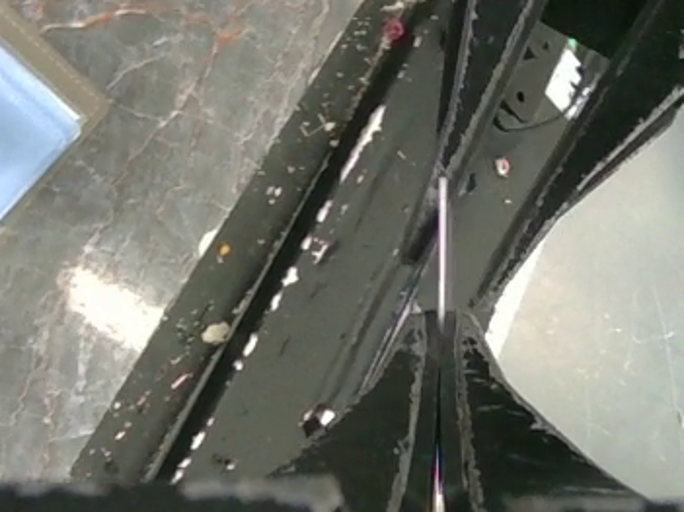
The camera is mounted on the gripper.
- which farther the point at (260, 269) or the point at (679, 402): the point at (679, 402)
- est. distance the point at (671, 485) to the point at (14, 96): 43.7 cm
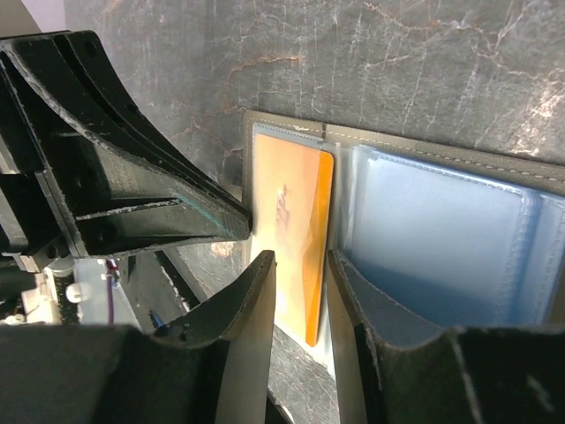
- which farther the point at (273, 270) or the point at (247, 71): the point at (247, 71)
- est. distance the point at (279, 95) to the point at (470, 162): 9.4 cm
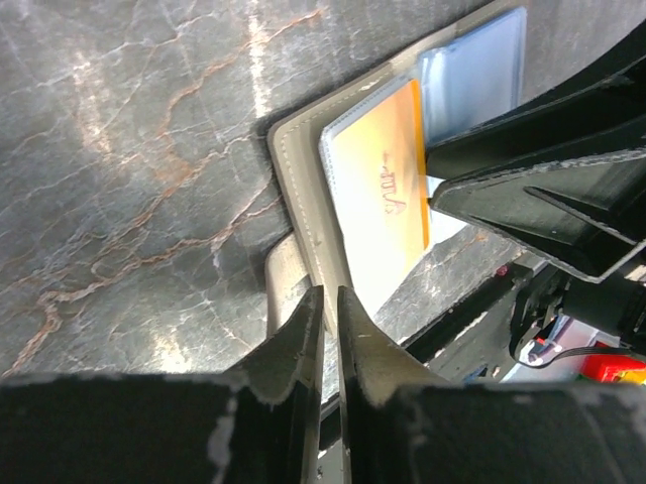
- which farther the point at (164, 147) or the point at (515, 363): the point at (515, 363)
- est. distance the point at (405, 32) to the point at (310, 118): 5.8 cm
